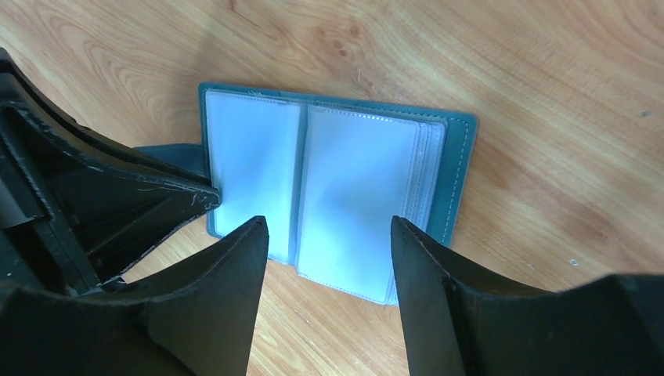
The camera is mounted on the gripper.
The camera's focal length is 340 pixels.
Q1. what is distance of pixel (454, 311) to the camera
(Unit: mm) Just the number.
A1. 71

Q2. Need to know if pixel (631, 176) is further from the camera than pixel (166, 38). Return a boolean.
A2. false

Q3. How much is the distance from pixel (260, 161) to pixel (631, 176) (mm)? Just the number.
A3. 169

Q4. Which has the larger distance to the camera, pixel (647, 77) or pixel (260, 161)?
A4. pixel (260, 161)

Q5. Range to pixel (366, 229) (mm)? Just the number.
A5. 168

